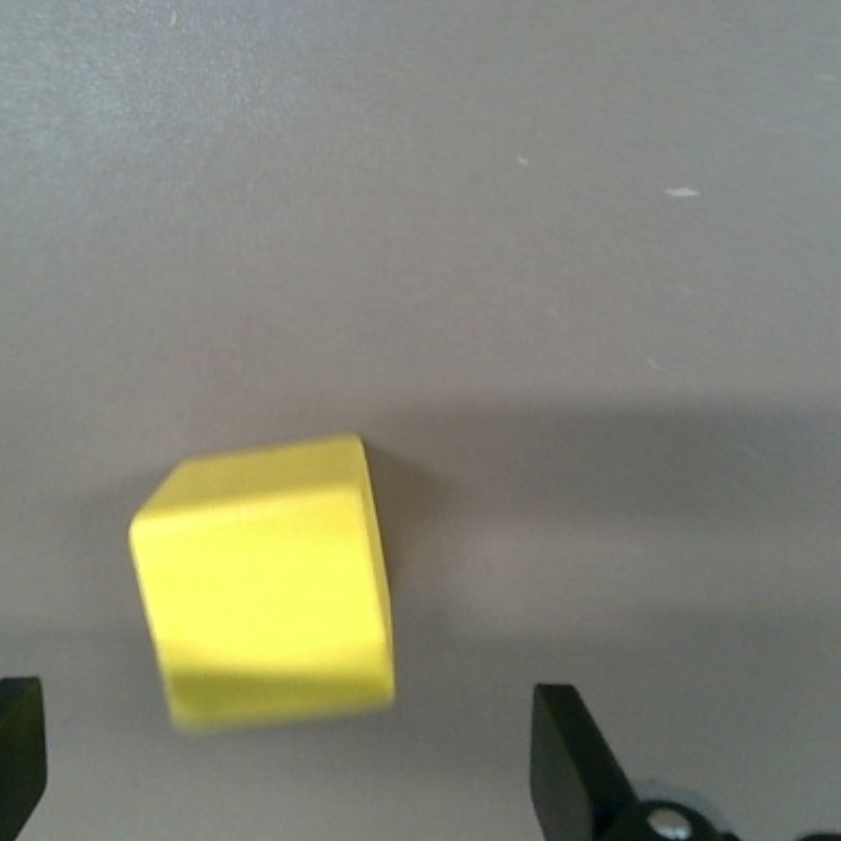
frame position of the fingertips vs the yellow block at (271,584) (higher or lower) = lower
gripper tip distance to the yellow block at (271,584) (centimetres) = 2.4
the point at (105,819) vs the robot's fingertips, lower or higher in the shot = lower
